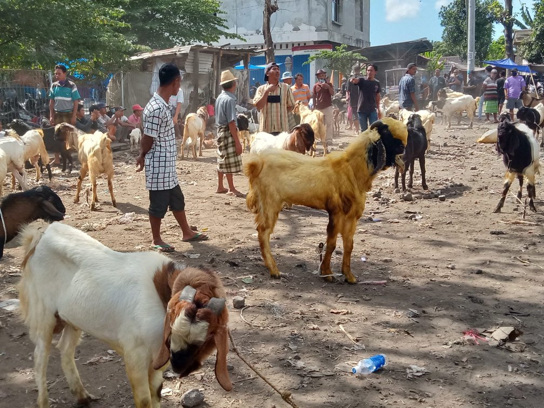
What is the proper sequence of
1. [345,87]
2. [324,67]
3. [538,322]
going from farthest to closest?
[324,67], [345,87], [538,322]

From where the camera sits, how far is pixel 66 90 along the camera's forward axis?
12370 millimetres

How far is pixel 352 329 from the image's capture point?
4.48m

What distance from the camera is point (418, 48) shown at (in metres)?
38.5

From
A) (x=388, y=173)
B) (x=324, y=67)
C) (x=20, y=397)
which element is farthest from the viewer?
(x=324, y=67)

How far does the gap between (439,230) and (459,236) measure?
0.34 metres

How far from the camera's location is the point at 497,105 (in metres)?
22.5

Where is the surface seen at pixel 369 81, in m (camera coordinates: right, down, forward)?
(1.95, -2.49, 11.54)

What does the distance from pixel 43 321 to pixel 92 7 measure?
1550 centimetres

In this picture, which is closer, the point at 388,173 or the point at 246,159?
the point at 246,159

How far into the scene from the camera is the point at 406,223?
8.03 m

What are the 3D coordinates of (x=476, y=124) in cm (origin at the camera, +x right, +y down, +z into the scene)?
(778, -304, 2227)

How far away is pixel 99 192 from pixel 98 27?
29.1 ft

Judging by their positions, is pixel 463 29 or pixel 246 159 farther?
pixel 463 29

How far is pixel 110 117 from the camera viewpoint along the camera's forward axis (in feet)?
51.7

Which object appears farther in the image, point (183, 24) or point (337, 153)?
point (183, 24)

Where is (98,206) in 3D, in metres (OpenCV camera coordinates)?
(-2.76, 0.04, 8.63)

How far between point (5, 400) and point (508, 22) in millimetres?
33366

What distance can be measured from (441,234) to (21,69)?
35.4 ft

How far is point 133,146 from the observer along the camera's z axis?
14523 mm

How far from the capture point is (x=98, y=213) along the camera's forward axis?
8223 millimetres

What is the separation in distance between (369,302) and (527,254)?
2.50 m

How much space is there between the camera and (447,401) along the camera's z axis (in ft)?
11.4
